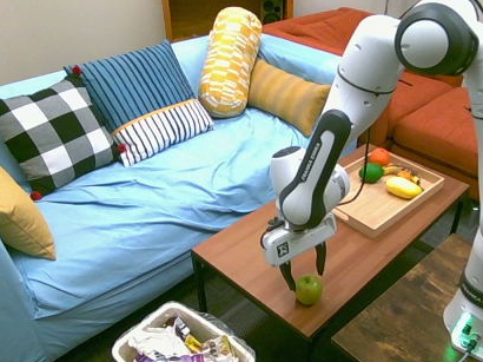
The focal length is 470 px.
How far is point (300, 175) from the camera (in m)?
0.899
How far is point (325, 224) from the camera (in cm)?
113.7
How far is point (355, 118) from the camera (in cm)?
83.6
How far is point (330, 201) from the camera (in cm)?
93.6
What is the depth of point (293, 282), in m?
1.127
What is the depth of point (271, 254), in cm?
105.7
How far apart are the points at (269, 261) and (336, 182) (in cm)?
24.9
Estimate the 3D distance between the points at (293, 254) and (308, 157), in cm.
30.0
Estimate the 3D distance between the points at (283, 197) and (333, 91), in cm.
23.0
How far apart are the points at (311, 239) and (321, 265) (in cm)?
8.9
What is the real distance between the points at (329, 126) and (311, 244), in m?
0.369
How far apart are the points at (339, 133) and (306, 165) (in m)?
0.092
